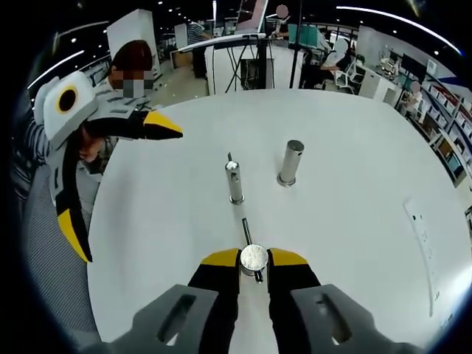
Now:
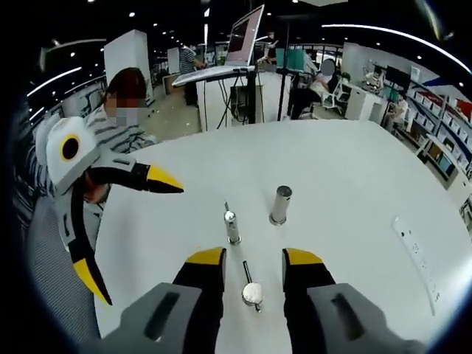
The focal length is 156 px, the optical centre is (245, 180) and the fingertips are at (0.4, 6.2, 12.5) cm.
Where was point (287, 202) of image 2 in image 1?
[298, 159]
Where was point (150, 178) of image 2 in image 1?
[148, 122]
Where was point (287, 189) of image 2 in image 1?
[298, 143]
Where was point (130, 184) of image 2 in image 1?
[128, 133]
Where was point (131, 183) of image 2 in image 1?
[128, 132]
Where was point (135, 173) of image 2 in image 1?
[132, 119]
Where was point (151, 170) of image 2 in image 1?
[149, 115]
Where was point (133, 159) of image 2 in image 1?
[131, 108]
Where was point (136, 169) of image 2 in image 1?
[133, 116]
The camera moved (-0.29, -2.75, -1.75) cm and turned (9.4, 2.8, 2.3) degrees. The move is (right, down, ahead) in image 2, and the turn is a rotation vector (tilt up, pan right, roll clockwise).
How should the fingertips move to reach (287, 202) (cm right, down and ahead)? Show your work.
In image 1: (298, 159)
Lens distortion: too large to triangulate
Estimated depth ≈ 19.4 cm
Right of the camera ≈ 5.4 cm
Down from the camera ≈ 2.9 cm
Offset = (right, down, depth) − fingertips = (5.4, 2.9, 19.4) − (0.4, 6.2, 12.5) = (5.0, -3.3, 6.9) cm
Between the fingers? no
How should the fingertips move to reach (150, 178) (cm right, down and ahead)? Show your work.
In image 1: (148, 122)
Lens distortion: too large to triangulate
Estimated depth ≈ 15.4 cm
Right of the camera ≈ -10.8 cm
Down from the camera ≈ -0.2 cm
Offset = (right, down, depth) − fingertips = (-10.8, -0.2, 15.4) − (0.4, 6.2, 12.5) = (-11.2, -6.4, 2.9) cm
Between the fingers? no
